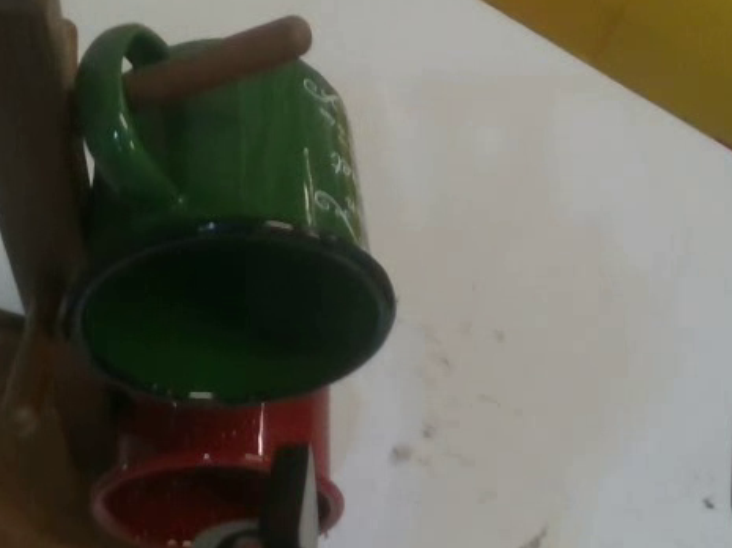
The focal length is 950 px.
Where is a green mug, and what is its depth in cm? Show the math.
Pixel: (235, 238)
Edges: (88, 211), (363, 221)
Size in pixels = sqrt((363 - 88)^2 + (221 - 211)^2) = 275 px
Real size ≈ 7.4 cm
Depth = focal length * real size / size in pixels = 950 * 7.4 / 275 = 25.6 cm
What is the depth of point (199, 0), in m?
0.614
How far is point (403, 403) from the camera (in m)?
0.508
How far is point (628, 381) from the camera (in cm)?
53.6
